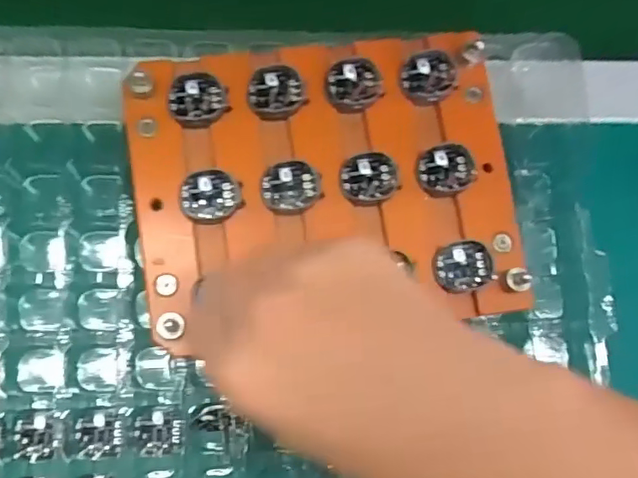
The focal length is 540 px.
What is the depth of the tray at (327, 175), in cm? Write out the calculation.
Edge pixels: (136, 210), (507, 164)
True span ≈ 18.8 cm
Span in pixels = √((507 - 136)² + (210 - 164)²) = 374 px
Distance from the camera = focal length · true span / span in pixels = 540 · 18.8 / 374 = 27.1 cm
